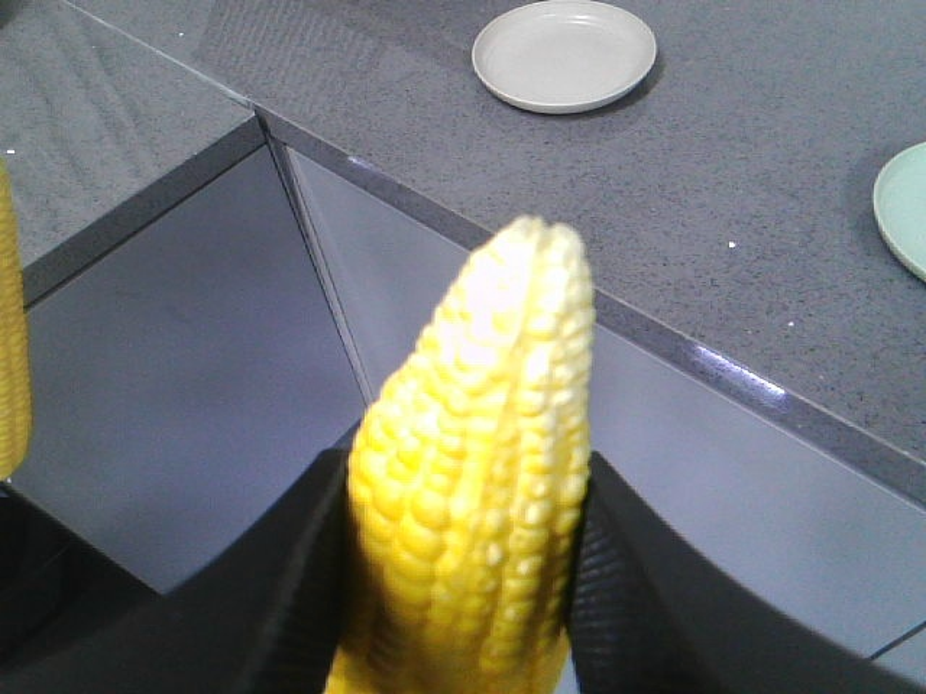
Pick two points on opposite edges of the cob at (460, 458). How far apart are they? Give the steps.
Actual size ≈ 3.4 cm
Edges: (353, 448), (588, 471)
Apparent size = √((588 − 353)² + (471 − 448)²) = 236 px
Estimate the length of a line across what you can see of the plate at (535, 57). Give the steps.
Actual size ≈ 19.4 cm
Edges: (472, 57), (654, 57)
Apparent size = 654 − 472 = 182 px
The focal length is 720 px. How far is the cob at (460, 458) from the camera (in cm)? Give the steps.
Depth = focal length × actual size ÷ apparent size = 720 × 3.4 ÷ 236 = 10.4 cm
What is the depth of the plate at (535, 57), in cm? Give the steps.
Depth = focal length × actual size ÷ apparent size = 720 × 19.4 ÷ 182 = 76.7 cm
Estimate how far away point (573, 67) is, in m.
0.784
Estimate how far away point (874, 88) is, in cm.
73.7
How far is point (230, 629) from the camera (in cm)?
6.9
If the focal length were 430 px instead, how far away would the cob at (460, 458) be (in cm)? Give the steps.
Depth = focal length × actual size ÷ apparent size = 430 × 3.4 ÷ 236 = 6.2 cm
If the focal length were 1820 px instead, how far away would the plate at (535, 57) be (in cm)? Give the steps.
Depth = focal length × actual size ÷ apparent size = 1820 × 19.4 ÷ 182 = 194.0 cm
